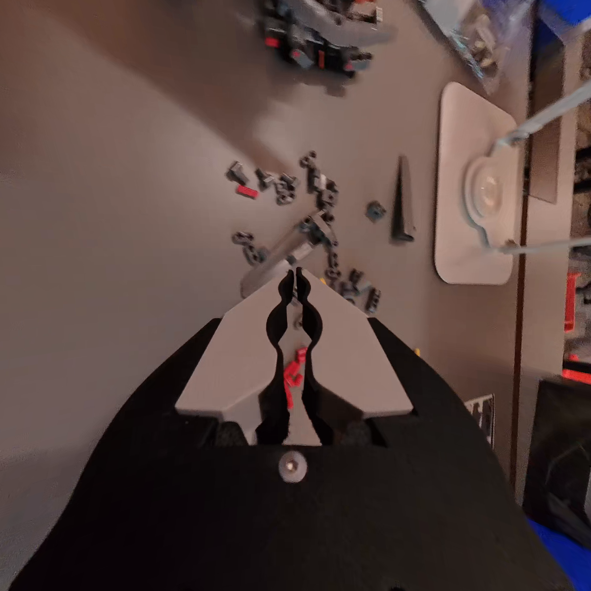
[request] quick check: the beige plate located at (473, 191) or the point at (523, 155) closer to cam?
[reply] the beige plate located at (473, 191)
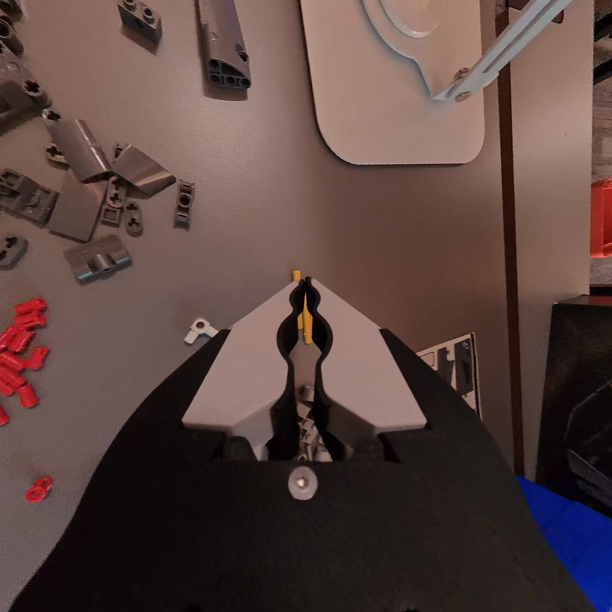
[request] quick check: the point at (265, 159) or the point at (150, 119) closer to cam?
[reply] the point at (150, 119)
